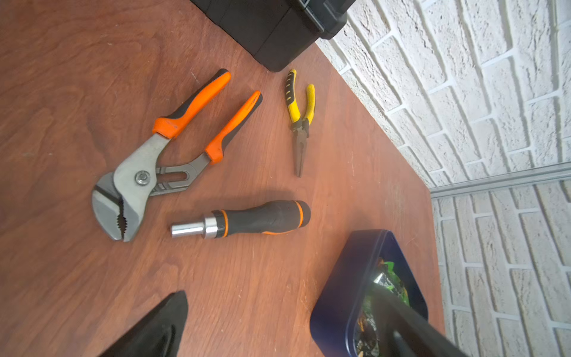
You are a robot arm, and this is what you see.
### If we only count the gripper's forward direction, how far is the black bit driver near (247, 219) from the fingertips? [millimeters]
Around 98 mm

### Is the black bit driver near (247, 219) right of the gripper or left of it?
Left

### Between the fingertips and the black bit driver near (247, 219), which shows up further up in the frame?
The black bit driver near (247, 219)

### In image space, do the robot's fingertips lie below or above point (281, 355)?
Above

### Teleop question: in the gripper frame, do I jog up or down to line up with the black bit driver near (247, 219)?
Down

